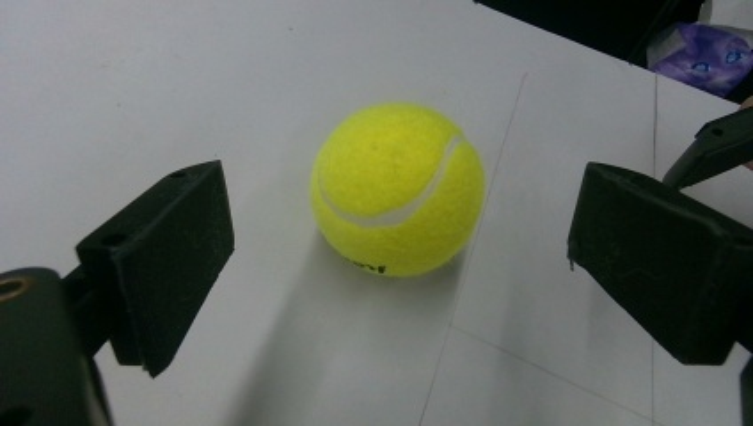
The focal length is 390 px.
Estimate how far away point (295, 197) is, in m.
0.181
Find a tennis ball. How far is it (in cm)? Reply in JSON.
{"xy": [398, 171], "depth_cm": 12.1}
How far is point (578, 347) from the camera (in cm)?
17.0
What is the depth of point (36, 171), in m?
0.163
